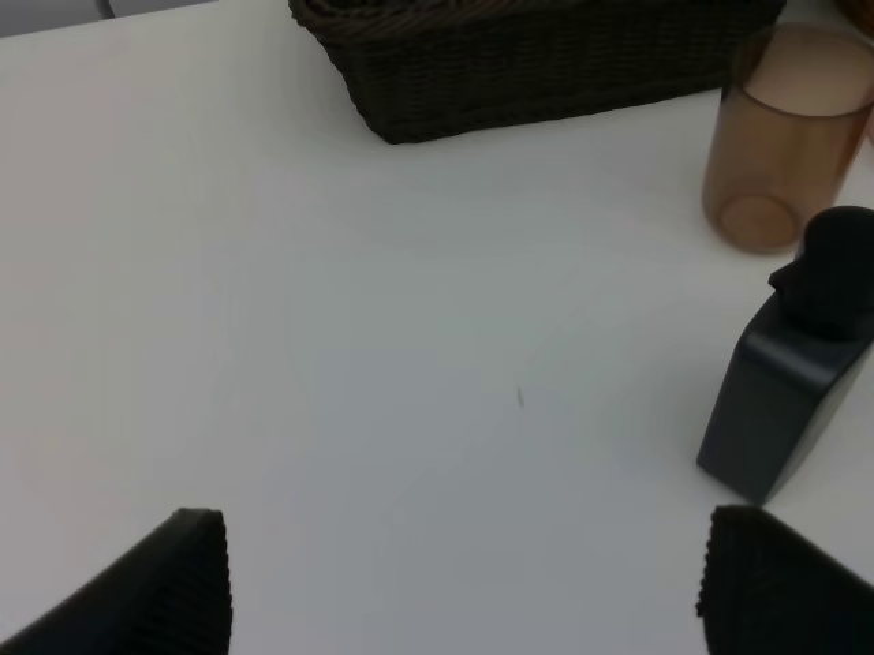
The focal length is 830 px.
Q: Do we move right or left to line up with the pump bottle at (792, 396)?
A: right
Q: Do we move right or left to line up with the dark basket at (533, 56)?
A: right
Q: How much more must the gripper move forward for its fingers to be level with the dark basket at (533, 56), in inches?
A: 14.7 in
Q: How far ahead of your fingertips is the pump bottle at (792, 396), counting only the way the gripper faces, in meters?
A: 0.150 m
